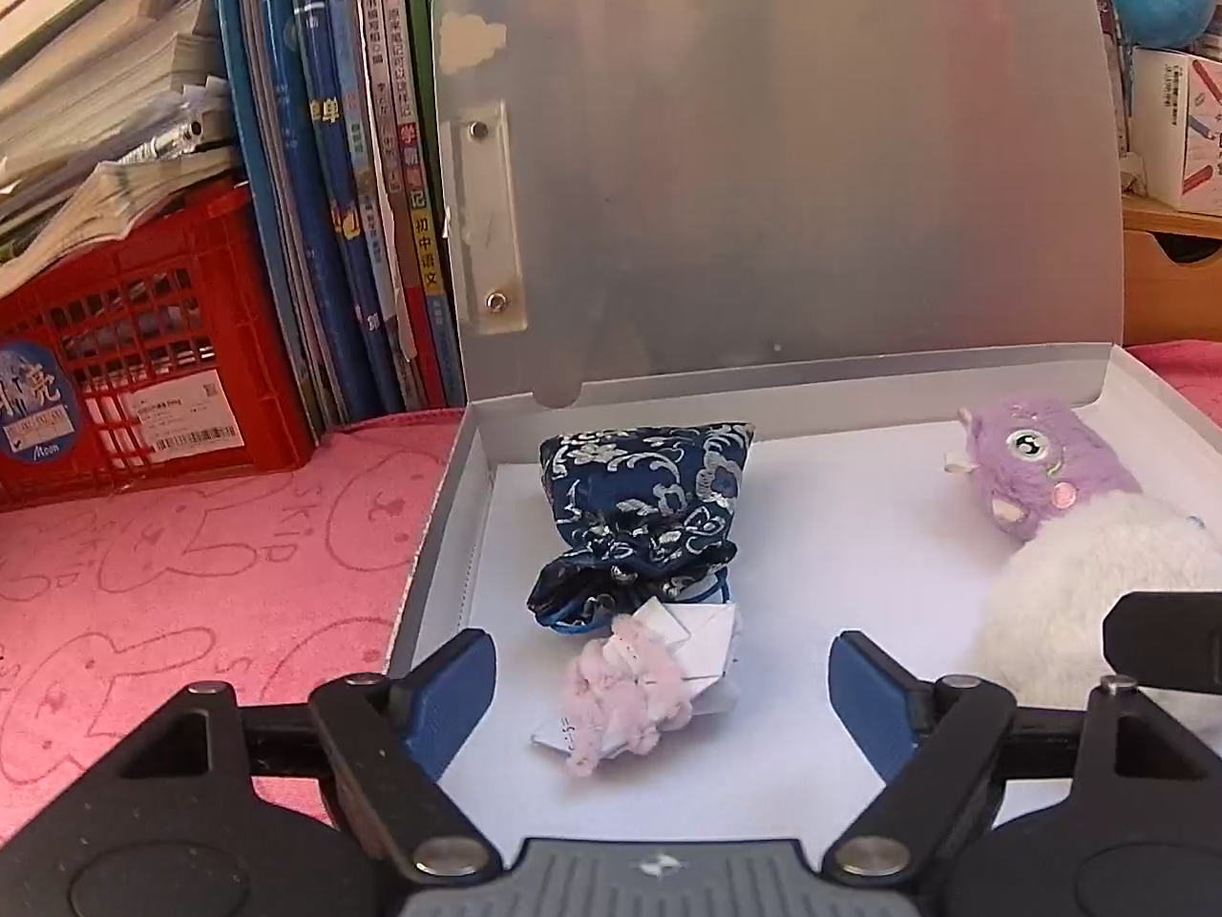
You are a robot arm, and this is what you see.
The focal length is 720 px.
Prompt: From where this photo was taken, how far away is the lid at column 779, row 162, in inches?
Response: 10.9 inches.

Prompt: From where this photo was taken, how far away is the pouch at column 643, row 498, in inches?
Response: 8.5 inches.

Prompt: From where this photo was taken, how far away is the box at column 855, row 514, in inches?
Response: 9.8 inches.

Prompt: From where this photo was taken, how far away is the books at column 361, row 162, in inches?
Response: 10.6 inches.

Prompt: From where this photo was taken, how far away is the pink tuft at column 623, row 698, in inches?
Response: 6.9 inches.

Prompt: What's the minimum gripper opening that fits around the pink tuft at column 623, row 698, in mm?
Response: 35 millimeters.

